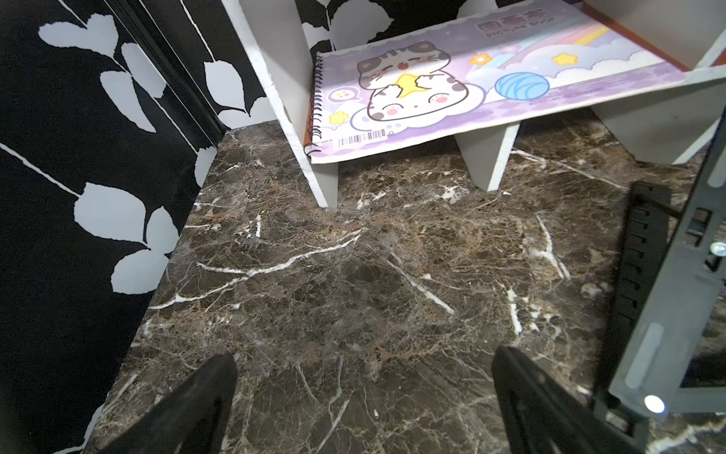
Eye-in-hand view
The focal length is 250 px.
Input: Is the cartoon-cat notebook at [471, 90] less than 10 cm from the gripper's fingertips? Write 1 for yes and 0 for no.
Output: 0
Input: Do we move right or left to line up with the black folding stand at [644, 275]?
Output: right
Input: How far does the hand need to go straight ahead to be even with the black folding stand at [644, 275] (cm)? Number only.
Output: 11.5
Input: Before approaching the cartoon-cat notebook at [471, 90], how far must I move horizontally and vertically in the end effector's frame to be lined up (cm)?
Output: right by 9.9; up by 8.3
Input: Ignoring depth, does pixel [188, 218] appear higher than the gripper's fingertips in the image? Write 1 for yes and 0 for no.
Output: 1
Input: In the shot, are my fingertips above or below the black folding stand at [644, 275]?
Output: below
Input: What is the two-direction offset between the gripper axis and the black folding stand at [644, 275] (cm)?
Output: right by 25.0; down by 5.2
